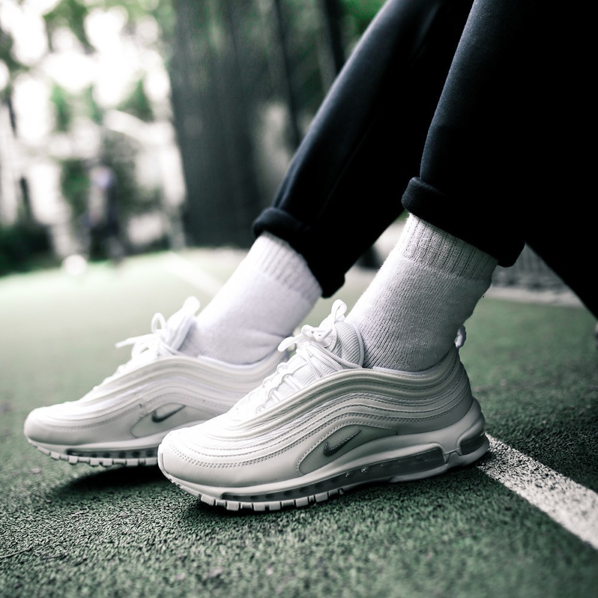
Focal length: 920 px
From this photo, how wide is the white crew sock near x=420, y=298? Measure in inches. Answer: 3.3
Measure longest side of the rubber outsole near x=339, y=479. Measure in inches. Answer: 10.9
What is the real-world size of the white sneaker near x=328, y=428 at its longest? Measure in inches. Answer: 10.9
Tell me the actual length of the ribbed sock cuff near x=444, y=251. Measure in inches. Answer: 3.2
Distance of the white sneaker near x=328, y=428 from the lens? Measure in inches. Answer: 31.4
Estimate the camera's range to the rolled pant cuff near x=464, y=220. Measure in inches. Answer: 29.0
